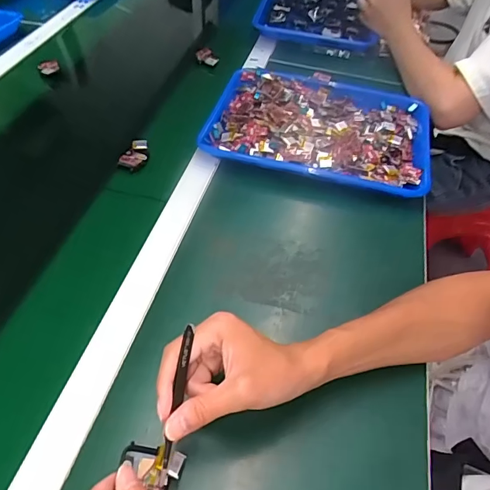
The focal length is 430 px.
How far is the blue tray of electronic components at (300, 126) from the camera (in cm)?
67.5
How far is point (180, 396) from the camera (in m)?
0.325
